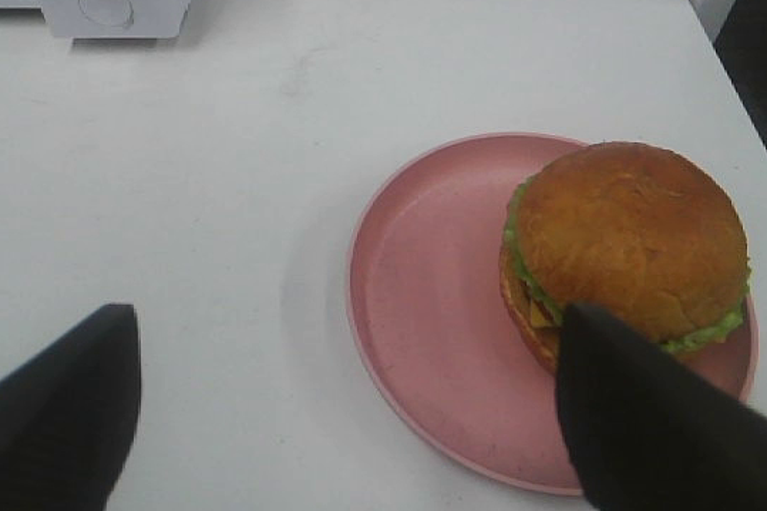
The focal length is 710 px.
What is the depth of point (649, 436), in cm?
9.0
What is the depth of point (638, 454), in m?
0.093
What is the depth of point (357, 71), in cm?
51.5
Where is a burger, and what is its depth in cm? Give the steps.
Pixel: (623, 229)
Edge pixels: (500, 264), (745, 240)
Span in the image = √((745 - 500)² + (264 - 240)²) = 246 px
Physical span ≈ 10.8 cm
Depth = focal length · physical span / span in the image = 710 · 10.8 / 246 = 31.2 cm
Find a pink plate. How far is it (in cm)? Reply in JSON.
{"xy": [446, 357], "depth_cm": 36.3}
